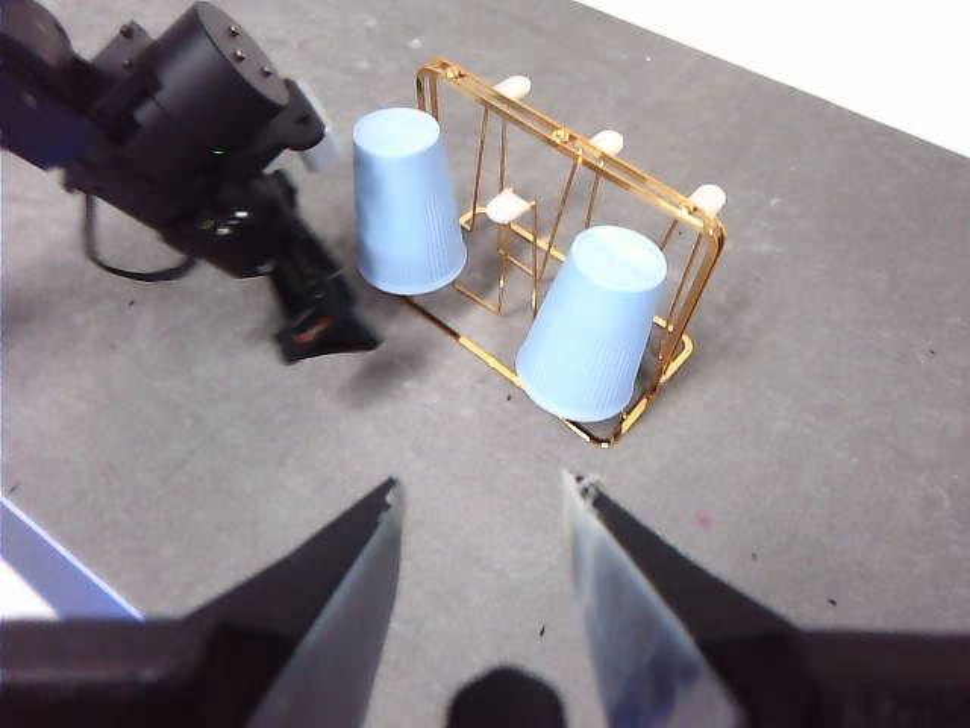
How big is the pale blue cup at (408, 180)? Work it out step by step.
Physical size ≈ 12.8 cm
Endpoints: (405, 107), (413, 294)
Size in the image = √((413 − 405)² + (294 − 107)²) = 187 px
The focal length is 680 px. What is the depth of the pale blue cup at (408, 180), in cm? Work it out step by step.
Distance from the camera = focal length × physical size ÷ size in the image = 680 × 12.8 ÷ 187 = 46.5 cm
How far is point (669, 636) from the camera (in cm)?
8.3
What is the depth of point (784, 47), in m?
0.735
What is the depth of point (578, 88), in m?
0.726
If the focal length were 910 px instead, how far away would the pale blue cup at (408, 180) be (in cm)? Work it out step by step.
Distance from the camera = focal length × physical size ÷ size in the image = 910 × 12.8 ÷ 187 = 62.3 cm
